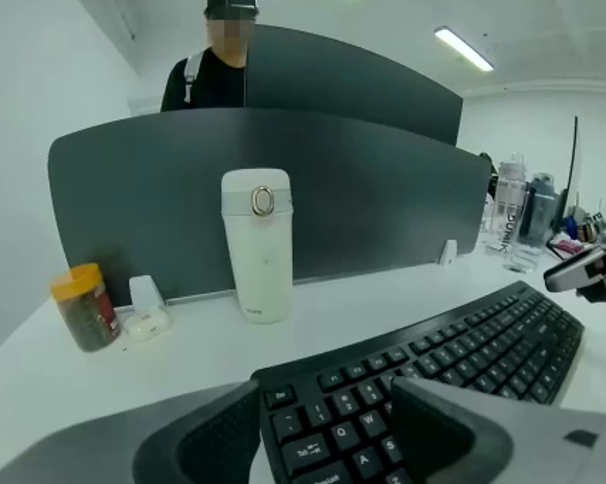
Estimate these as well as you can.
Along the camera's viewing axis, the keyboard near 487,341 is 15 cm out.
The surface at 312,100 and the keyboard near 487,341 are 47 cm apart.
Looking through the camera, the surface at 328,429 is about 9 cm away.
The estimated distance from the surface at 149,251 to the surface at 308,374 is 25 cm.
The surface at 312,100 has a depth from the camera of 39 cm.
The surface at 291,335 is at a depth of 22 cm.
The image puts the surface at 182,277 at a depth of 27 cm.
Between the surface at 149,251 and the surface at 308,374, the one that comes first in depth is the surface at 308,374.
